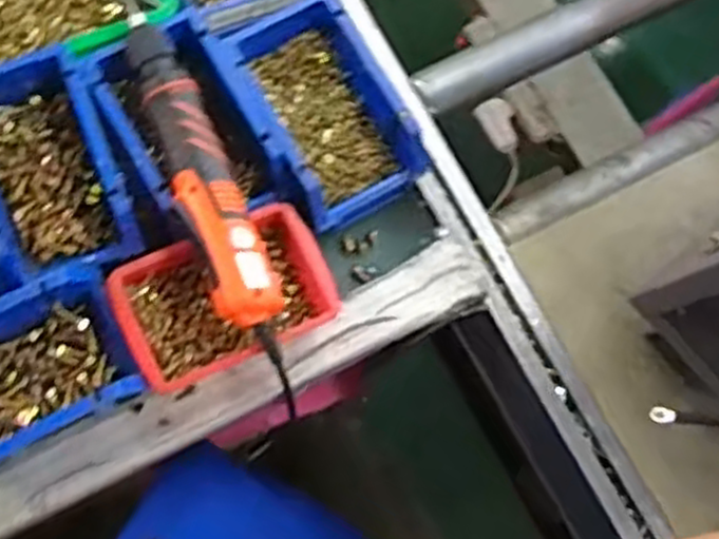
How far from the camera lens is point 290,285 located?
0.621 m

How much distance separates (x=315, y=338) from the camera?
0.636 metres

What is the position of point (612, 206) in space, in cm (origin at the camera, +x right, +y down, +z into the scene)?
(20.8, -5.4, 73.1)

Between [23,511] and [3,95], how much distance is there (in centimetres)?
30.8

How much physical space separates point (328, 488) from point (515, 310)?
798 millimetres

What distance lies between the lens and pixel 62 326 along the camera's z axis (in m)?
0.591

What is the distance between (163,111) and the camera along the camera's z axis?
56.6cm

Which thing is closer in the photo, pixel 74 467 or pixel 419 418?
pixel 74 467

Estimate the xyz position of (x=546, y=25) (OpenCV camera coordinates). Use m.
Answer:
(0.165, -0.223, 0.784)

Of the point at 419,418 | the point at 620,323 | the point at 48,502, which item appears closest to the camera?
the point at 48,502

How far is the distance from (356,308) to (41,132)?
0.281 meters

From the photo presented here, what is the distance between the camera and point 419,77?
0.761 meters

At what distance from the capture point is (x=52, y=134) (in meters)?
0.608

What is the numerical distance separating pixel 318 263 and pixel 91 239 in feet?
0.573

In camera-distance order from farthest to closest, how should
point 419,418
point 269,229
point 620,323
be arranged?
point 419,418 > point 620,323 > point 269,229

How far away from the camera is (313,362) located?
63.4 centimetres

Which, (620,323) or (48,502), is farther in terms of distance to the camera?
(620,323)

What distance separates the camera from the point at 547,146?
1.033 meters

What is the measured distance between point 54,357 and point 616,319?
1.501 ft

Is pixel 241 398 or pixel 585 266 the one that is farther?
pixel 585 266

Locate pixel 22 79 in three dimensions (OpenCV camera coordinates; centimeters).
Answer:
(-25.6, -14.4, 59.1)

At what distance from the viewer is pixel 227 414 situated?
61.2 cm
